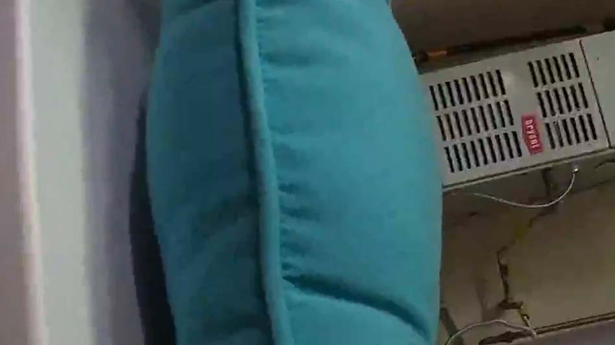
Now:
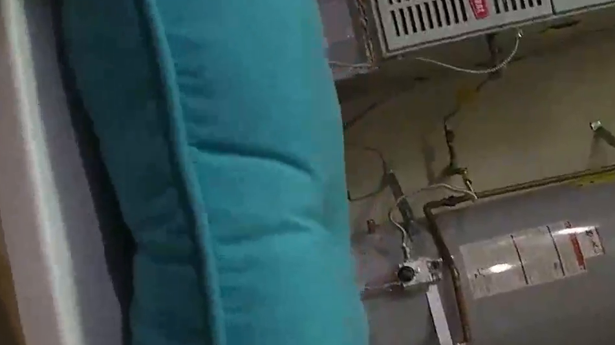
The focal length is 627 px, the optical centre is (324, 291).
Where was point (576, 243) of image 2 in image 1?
out of view
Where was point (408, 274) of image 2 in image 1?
out of view
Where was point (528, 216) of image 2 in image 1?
out of view
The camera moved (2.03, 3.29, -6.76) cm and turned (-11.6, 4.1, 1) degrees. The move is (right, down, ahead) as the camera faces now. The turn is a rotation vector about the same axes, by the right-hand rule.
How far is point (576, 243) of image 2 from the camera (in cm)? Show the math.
Match in image 1: out of view, so can't triangulate
Estimated depth ≈ 201.9 cm
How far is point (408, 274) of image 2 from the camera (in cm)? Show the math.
Match in image 1: out of view, so can't triangulate
Estimated depth ≈ 196.7 cm
